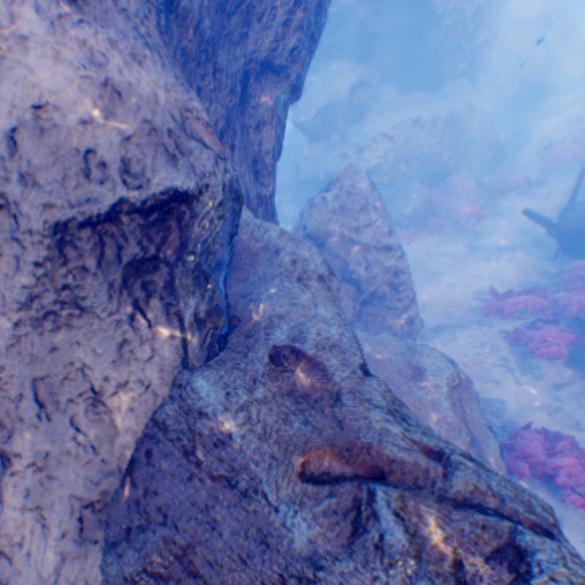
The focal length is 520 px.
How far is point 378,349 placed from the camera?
9141 mm

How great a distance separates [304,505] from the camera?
11.2 feet

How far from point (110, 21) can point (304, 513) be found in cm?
465

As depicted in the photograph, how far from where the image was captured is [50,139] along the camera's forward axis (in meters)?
4.30

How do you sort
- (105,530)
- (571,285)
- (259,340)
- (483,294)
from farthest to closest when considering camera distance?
(483,294)
(571,285)
(259,340)
(105,530)

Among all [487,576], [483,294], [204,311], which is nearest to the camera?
[487,576]

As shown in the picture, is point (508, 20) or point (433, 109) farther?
point (508, 20)

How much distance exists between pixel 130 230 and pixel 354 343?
2648 mm

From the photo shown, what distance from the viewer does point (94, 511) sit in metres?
4.02

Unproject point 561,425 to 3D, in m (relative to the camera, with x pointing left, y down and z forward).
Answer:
(-5.16, 2.63, 10.04)

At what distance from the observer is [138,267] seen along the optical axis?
4.54 metres

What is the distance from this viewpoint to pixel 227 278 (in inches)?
238

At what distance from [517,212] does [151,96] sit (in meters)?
17.1

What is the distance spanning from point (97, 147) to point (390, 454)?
3423 millimetres

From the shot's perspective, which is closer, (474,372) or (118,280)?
(118,280)

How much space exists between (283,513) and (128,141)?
328 cm

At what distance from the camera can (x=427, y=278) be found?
15997 mm

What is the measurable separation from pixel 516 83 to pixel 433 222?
1403cm

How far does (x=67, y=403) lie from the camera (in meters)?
4.24

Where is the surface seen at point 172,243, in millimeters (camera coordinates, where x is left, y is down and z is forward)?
(1086, -409, 4664)

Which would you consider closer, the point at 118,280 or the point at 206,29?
the point at 118,280

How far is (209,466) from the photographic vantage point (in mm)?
3801

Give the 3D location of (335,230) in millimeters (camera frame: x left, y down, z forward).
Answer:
(-860, -1221, 11327)
